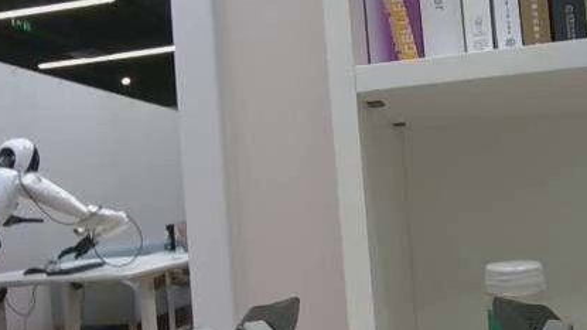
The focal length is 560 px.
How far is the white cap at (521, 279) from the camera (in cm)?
36.7
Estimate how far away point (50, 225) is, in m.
4.022
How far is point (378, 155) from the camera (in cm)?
43.8
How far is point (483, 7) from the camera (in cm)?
40.8
